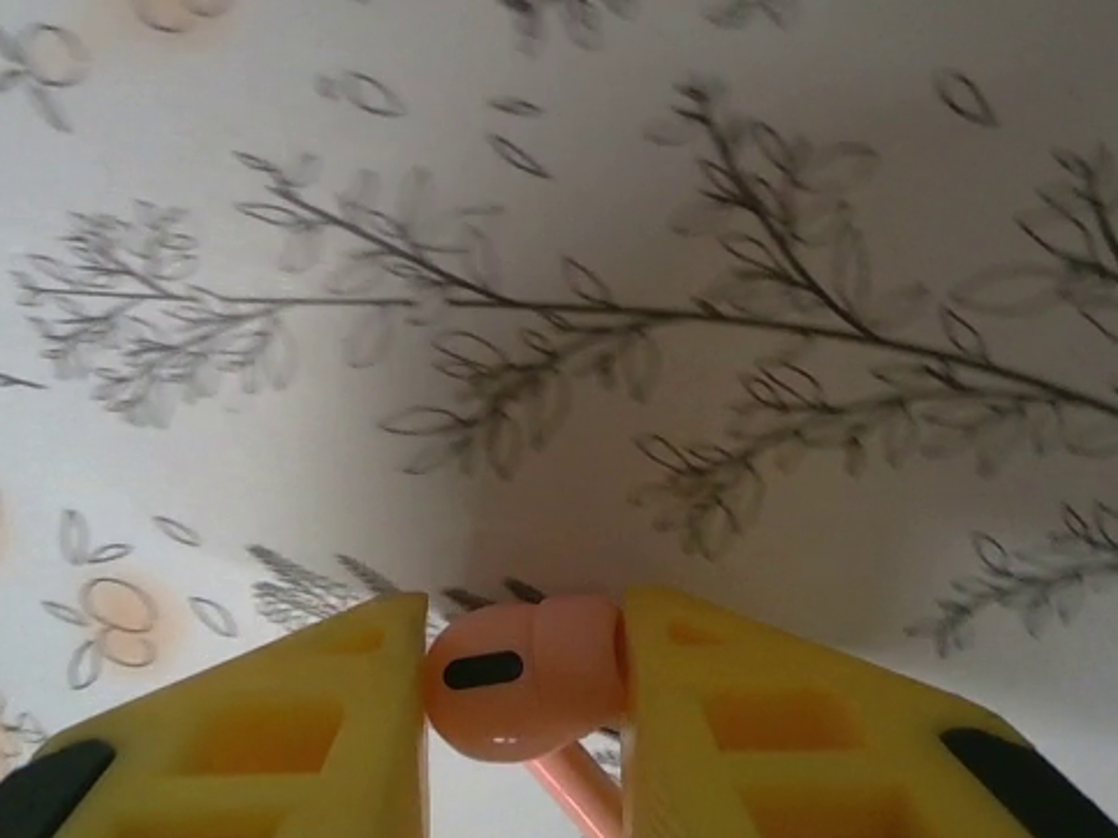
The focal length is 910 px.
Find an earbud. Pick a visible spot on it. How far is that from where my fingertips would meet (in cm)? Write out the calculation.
Where the fingertips would meet: pixel (522, 633), depth ≈ 9.3 cm
Earbud: pixel (528, 677), depth ≈ 8.6 cm
Forward = object depth - fingertip depth = 8.6 - 9.3 = -0.7 cm
Right of the fingertips ≈ 0.0 cm
Down from the fingertips ≈ 0.2 cm
Straight-line distance = sqrt(forward^2 + right^2 + down^2) = sqrt((-0.7)^2 + 0.0^2 + 0.2^2) = 0.7 cm
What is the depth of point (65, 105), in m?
0.085
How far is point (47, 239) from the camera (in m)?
0.091
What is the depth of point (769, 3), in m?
0.074
